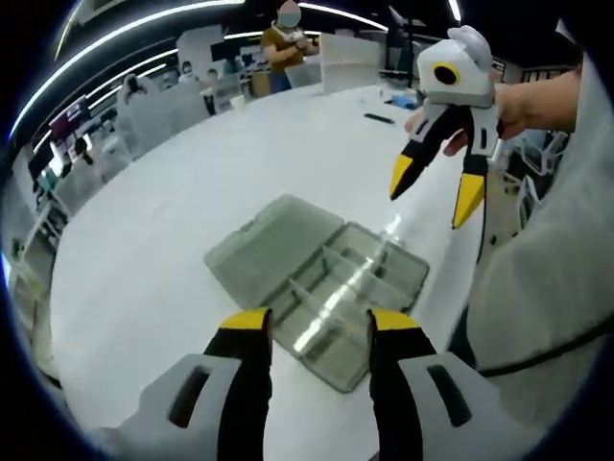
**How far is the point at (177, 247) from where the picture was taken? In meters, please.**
About 0.296 meters.

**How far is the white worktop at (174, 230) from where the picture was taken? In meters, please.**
About 0.322 meters.

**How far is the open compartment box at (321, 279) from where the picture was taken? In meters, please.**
About 0.250 meters.

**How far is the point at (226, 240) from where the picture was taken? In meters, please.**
About 0.264 meters.

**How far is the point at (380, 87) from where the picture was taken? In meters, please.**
About 1.207 meters.

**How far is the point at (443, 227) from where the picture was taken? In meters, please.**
About 0.297 meters.

